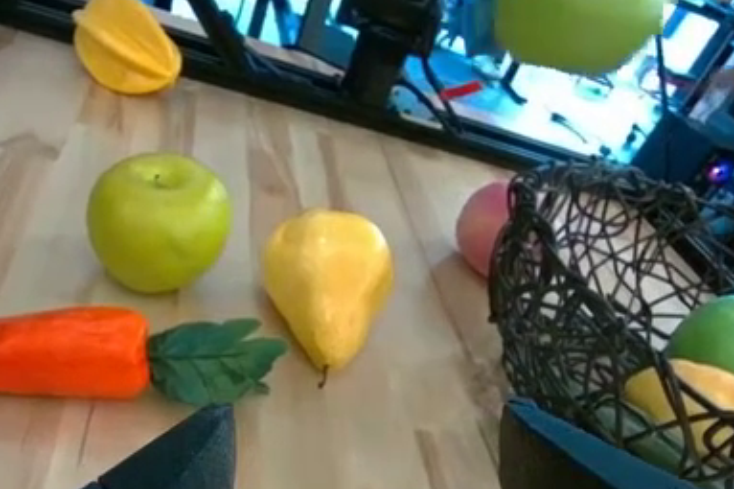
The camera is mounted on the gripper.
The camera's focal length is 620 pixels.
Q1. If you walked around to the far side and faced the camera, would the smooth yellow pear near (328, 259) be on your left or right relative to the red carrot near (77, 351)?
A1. Left.

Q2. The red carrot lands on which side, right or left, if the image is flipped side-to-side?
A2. Right.

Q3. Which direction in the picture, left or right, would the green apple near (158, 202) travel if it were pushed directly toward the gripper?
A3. Right.

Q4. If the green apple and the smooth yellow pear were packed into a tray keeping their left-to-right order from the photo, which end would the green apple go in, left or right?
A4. Left.

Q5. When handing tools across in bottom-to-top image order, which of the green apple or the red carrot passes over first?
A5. The red carrot.

